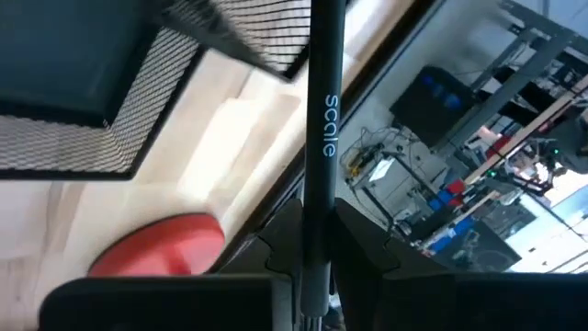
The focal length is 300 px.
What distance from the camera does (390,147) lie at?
10.117 ft

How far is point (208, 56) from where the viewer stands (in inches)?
7.85

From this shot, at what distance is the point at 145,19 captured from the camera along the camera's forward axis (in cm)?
15.5

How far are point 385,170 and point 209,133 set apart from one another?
10.121 feet

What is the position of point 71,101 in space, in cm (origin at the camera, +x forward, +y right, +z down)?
(16.7, -12.4, -3.6)

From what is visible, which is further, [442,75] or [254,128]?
[442,75]

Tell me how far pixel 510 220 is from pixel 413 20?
341.3 cm

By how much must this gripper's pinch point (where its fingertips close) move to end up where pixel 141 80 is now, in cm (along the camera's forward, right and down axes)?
(7.0, -10.0, -7.0)

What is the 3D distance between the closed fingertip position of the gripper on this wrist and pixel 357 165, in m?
2.969

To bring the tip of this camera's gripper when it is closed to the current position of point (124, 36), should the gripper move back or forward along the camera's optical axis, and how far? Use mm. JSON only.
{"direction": "forward", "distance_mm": 47}

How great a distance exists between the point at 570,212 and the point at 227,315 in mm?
4013

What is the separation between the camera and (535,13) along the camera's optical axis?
2157mm

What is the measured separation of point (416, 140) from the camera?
302.0 cm

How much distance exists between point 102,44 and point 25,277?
23.4cm

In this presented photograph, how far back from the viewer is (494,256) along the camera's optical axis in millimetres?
2511

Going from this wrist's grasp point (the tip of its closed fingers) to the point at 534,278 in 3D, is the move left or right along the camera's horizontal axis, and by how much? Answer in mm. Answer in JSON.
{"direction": "right", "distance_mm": 20}

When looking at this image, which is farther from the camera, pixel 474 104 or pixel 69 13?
pixel 474 104

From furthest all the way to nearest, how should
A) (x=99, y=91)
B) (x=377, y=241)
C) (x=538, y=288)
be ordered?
1. (x=99, y=91)
2. (x=377, y=241)
3. (x=538, y=288)

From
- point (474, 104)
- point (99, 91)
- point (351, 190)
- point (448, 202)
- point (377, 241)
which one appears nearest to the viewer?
point (377, 241)

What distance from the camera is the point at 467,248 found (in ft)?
7.533

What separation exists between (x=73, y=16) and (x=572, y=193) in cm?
388.4

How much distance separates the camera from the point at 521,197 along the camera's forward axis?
2.977 m

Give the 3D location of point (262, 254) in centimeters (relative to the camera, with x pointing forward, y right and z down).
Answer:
(6.7, -0.7, 2.0)

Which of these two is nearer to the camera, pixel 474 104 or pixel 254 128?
pixel 254 128

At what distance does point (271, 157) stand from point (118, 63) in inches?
7.57

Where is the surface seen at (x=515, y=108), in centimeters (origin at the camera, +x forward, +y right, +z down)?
(225.2, 170.0, -43.5)

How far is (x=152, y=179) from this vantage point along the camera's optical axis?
0.259 metres
